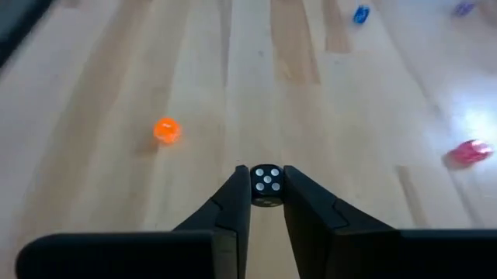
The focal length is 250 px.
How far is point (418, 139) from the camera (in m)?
0.211
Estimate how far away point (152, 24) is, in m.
0.264
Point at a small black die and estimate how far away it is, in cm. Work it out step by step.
Pixel: (266, 173)
Opposite edges: (266, 164), (266, 206)
Size in the image = 206 - 164 = 42 px
Real size: about 1.8 cm
Distance = focal length * real size / size in the image = 250 * 1.8 / 42 = 10.7 cm
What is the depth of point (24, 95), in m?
0.201
